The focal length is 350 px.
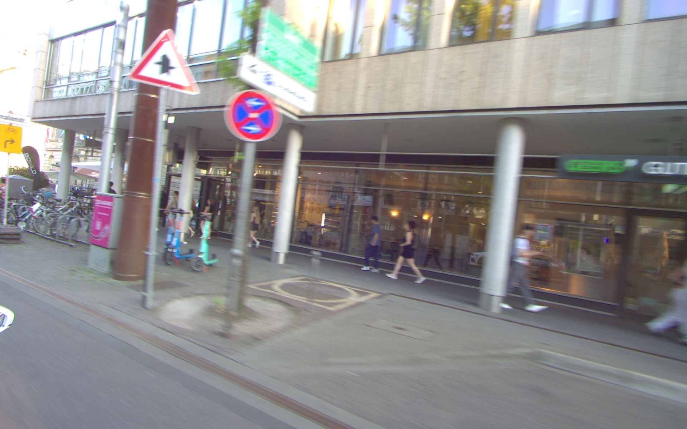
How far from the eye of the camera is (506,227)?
7045mm

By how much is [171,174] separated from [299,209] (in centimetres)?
648

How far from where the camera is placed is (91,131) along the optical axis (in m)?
15.4

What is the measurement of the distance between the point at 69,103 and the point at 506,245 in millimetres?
15912

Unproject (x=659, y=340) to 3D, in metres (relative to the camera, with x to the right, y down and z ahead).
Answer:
(5.84, 2.08, 6.55)

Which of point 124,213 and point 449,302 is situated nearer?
point 124,213

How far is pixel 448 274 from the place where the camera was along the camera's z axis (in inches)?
420

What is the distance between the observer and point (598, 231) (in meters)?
9.09

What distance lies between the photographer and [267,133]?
167 inches

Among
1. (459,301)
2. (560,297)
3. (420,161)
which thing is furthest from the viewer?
(420,161)

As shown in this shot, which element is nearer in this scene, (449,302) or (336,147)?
(449,302)

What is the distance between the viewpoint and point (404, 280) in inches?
395

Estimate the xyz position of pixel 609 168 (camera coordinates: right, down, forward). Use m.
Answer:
(4.76, -0.96, 6.36)

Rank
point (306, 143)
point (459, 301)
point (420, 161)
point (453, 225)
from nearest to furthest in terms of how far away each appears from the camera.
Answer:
point (459, 301) < point (420, 161) < point (306, 143) < point (453, 225)

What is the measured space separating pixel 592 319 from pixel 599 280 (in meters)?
2.96

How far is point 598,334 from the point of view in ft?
20.8

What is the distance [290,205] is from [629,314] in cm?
891

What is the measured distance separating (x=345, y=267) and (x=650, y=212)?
7926mm

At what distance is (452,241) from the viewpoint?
15.5 metres

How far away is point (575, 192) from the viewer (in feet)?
34.4

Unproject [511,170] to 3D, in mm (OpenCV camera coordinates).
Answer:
(3315, -1030, 7049)

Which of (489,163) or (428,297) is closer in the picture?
(428,297)

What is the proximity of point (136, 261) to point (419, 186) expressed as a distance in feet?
40.9
